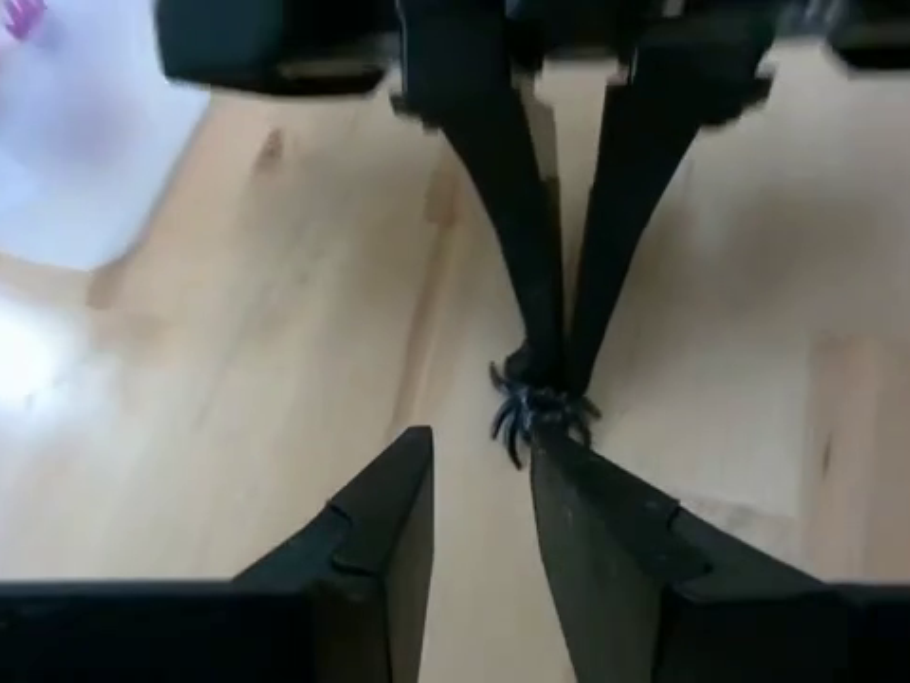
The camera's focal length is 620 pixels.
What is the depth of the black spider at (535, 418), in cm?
16.0
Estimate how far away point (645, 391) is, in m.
0.156
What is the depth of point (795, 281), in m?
0.159
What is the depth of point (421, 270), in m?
0.183
